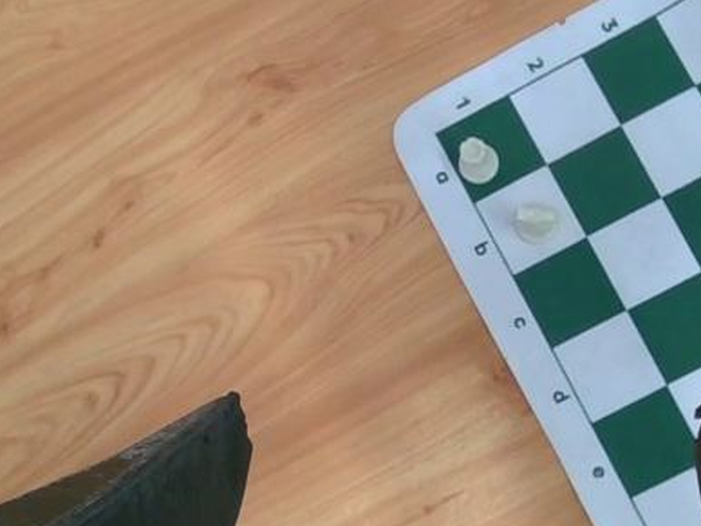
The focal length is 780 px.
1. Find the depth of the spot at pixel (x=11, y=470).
I'd say 402 mm.
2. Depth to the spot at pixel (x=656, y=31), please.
About 339 mm from the camera.
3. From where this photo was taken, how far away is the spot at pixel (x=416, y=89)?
It's about 367 mm away.
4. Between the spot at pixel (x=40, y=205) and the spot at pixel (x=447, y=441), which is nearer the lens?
The spot at pixel (x=447, y=441) is closer.
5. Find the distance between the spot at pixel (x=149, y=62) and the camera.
The camera is 405 mm from the spot at pixel (x=149, y=62).
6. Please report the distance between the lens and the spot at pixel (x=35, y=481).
That's 398 mm.
